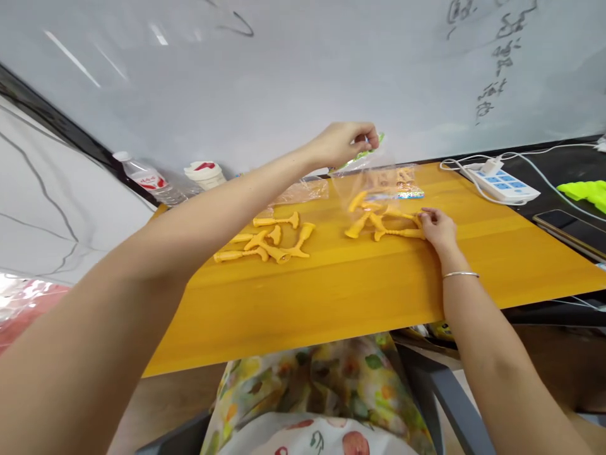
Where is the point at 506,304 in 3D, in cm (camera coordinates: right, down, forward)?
(40.6, 20.2, 34.6)

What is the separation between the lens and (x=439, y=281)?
0.36 metres

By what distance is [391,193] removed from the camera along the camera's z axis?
1.731 feet

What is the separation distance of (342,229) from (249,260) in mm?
238

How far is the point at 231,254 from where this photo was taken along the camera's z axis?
0.49 metres

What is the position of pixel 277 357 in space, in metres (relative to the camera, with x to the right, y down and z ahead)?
(-0.059, 0.409, 0.495)

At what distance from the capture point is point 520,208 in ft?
1.46

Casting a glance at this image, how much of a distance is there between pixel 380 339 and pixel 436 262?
14.06 inches

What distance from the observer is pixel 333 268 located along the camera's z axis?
40.2cm

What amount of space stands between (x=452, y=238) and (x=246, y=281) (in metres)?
0.41

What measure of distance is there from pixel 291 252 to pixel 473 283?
1.154ft

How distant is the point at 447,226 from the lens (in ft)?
1.19

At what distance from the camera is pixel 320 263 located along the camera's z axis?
419mm

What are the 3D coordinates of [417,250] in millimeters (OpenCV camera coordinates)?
(252, 65, 406)

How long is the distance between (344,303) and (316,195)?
38.3cm

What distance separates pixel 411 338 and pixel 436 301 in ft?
1.81

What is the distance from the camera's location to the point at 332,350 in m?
0.47

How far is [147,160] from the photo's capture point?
614mm
